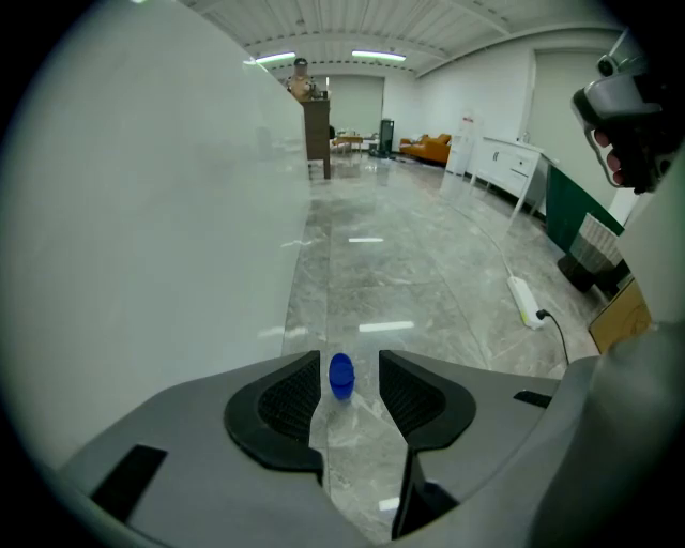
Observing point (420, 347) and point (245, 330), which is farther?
point (420, 347)

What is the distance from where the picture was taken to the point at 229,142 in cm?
15.7

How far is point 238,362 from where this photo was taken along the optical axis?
0.602 feet

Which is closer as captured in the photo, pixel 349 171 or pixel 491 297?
pixel 491 297

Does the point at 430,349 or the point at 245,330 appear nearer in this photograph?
the point at 245,330

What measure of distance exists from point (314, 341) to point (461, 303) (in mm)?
466

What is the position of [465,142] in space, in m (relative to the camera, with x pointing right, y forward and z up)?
(2.181, 2.126, 2.454)

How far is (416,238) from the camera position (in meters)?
0.721

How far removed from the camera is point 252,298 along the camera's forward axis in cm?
24.6

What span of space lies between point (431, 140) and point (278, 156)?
13.655 ft

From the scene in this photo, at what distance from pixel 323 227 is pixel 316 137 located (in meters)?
1.116

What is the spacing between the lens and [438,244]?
692 millimetres

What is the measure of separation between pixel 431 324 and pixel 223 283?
0.476m

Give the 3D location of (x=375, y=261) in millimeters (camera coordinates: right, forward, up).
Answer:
(103, 598, 48)

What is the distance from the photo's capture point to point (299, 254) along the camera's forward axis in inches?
24.74

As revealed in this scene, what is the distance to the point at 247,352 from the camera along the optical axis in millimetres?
213

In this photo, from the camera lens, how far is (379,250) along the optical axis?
2.115 ft

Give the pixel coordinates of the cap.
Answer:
(340,378)
